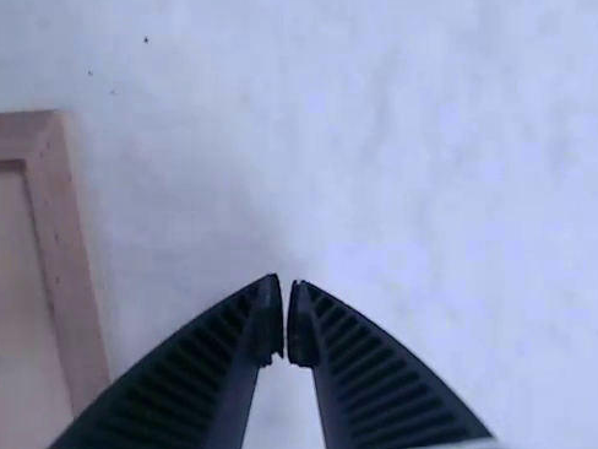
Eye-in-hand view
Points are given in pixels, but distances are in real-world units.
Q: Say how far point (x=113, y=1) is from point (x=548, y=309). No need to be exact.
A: About 13 cm apart.
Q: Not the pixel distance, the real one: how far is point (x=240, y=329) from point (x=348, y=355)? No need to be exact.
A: Looks like 2 cm.
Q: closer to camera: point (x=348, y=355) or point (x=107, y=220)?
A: Point (x=348, y=355), it seems.
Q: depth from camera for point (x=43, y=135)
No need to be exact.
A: 13 cm or so.
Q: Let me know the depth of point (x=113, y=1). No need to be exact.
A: About 12 cm.
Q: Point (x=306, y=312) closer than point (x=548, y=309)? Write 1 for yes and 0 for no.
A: 1
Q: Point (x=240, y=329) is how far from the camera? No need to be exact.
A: That's 11 cm.
